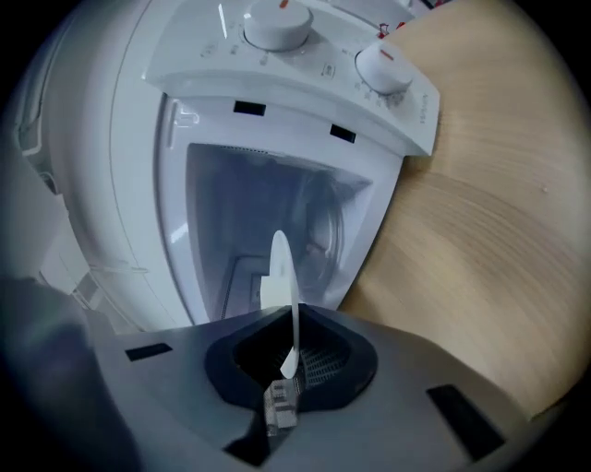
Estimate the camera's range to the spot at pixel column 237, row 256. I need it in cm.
39.4 centimeters

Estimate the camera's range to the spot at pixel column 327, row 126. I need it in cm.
9.9 centimeters

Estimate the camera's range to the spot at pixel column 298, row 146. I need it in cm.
10.5 centimeters

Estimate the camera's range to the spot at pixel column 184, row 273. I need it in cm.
13.1 centimeters

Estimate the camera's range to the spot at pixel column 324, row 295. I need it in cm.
20.7 centimeters

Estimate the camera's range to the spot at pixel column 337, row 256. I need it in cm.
18.0 centimeters

